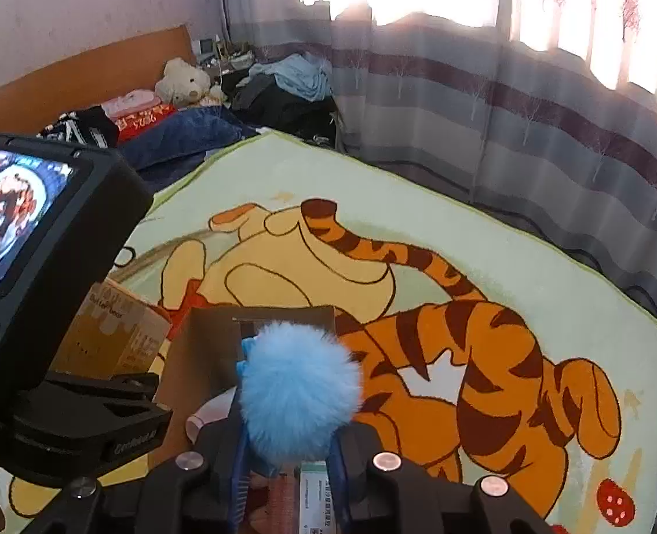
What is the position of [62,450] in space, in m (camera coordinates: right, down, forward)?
(-0.072, 0.049, 0.067)

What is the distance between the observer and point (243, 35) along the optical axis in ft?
4.702

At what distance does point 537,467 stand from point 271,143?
1.038 m

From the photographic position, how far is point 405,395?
0.441 meters

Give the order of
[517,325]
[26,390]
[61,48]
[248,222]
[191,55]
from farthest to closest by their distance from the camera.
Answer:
[191,55], [61,48], [248,222], [517,325], [26,390]

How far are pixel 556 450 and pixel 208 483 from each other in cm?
50.8

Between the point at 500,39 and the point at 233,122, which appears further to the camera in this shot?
the point at 233,122

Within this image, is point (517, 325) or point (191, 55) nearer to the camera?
point (517, 325)

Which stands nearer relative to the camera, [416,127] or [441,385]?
[441,385]

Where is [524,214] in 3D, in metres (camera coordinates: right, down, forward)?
(0.660, -0.184, 1.060)

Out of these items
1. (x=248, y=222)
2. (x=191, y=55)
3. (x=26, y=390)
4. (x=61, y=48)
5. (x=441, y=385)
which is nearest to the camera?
(x=26, y=390)

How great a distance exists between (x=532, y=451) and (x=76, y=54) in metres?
1.855

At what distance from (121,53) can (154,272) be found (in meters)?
1.233

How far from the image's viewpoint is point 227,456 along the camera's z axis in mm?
76

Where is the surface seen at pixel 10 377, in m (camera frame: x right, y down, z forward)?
(-0.076, 0.025, 0.057)

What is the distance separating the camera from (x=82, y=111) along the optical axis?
0.904 m

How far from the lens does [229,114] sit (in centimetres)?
118.0

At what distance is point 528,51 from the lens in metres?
0.765

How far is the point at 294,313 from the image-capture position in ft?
1.129

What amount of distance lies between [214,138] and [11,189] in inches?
42.34

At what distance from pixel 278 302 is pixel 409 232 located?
316 millimetres

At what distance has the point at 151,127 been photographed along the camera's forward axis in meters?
1.008

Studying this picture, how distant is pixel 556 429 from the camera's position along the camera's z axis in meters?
0.399
